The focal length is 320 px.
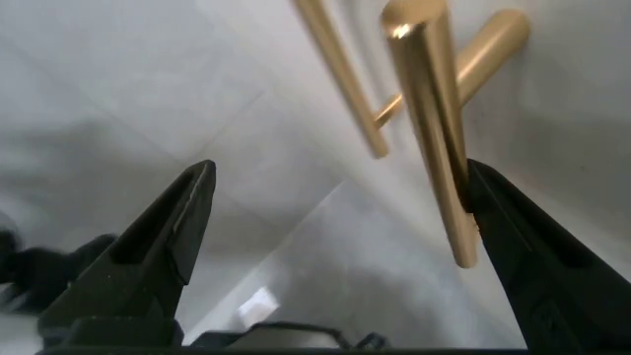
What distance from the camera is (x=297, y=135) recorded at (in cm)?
78.7

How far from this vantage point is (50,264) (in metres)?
0.49

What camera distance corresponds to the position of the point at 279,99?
2.284 feet

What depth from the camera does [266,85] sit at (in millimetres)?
660

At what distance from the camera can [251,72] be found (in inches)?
24.69

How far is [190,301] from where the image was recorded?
3.222 feet

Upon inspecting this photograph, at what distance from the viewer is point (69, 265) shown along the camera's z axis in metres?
0.51
